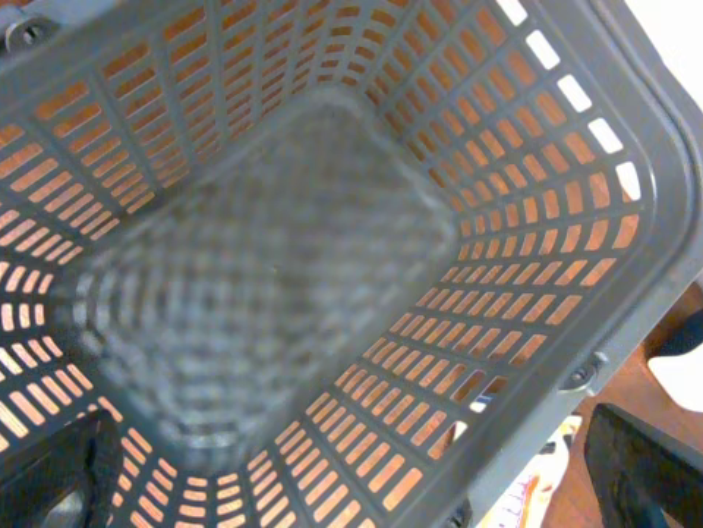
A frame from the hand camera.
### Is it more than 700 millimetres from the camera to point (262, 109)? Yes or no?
no

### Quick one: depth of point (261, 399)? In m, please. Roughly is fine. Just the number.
0.44

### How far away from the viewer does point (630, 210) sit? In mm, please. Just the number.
311

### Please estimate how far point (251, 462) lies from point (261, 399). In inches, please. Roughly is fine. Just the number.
2

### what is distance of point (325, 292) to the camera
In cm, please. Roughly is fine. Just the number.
47

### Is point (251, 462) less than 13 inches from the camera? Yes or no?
no

